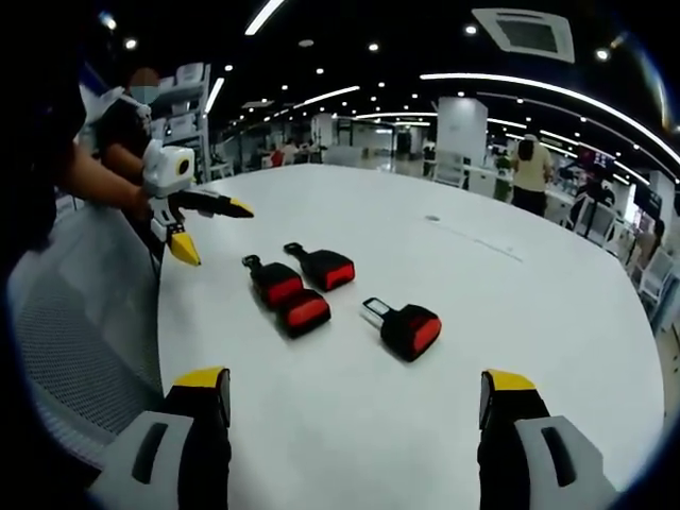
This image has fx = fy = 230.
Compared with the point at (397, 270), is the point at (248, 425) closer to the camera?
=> Yes.
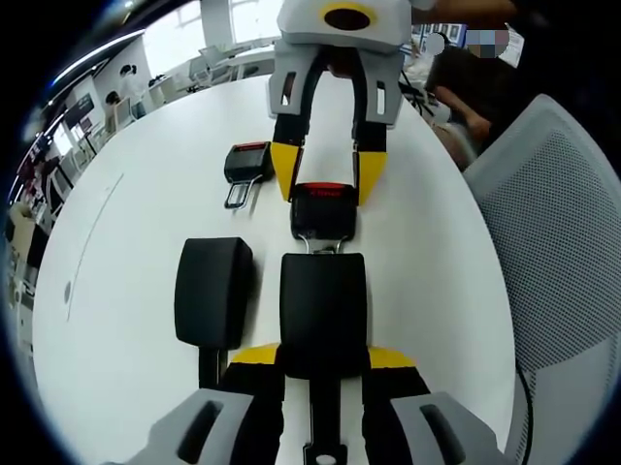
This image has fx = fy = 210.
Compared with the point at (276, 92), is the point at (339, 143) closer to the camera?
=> No.
